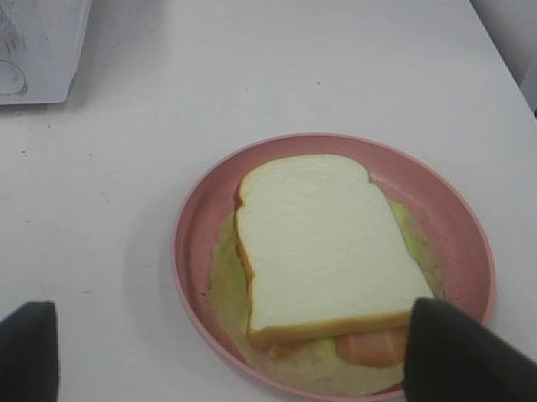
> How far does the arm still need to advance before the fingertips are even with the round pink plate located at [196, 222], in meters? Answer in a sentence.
In the pointing direction, the distance still to close between the jaws and the round pink plate located at [196, 222] is 0.296 meters.
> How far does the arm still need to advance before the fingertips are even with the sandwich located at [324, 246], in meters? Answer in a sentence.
In the pointing direction, the distance still to close between the jaws and the sandwich located at [324, 246] is 0.235 meters.
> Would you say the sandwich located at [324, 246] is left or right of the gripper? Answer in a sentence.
Compared with the jaws, the sandwich located at [324, 246] is off to the right.
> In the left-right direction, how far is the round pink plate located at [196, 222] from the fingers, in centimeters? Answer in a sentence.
The left/right gap between the gripper fingers and the round pink plate located at [196, 222] measures 1.9 centimeters to the left.
